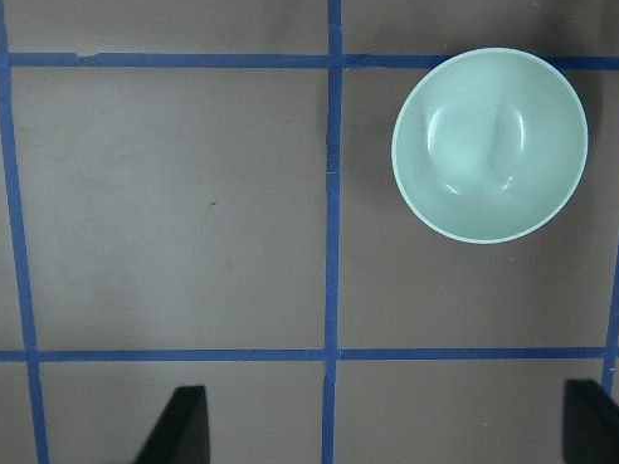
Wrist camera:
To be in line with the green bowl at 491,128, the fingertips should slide 10.4 cm to the right.
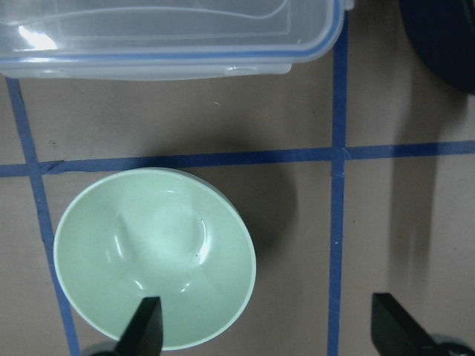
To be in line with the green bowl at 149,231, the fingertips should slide 8.5 cm to the left.
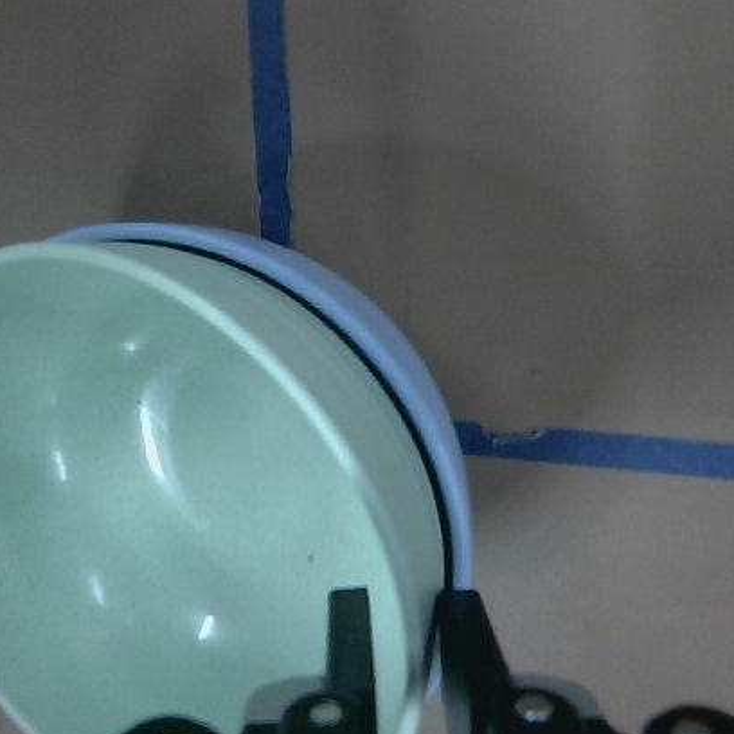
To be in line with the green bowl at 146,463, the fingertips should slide 6.5 cm to the left.
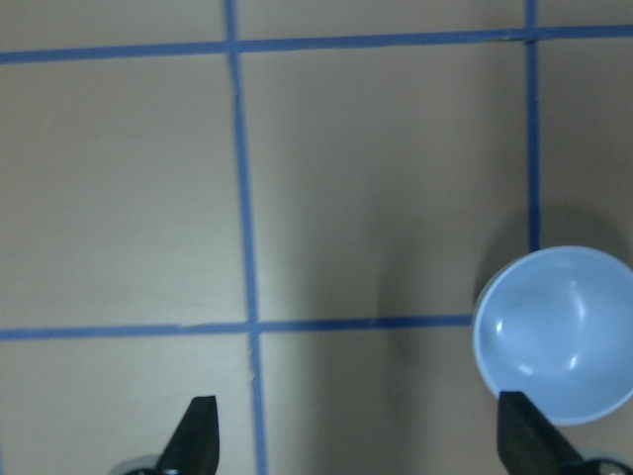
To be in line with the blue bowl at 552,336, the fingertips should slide 18.2 cm to the right.
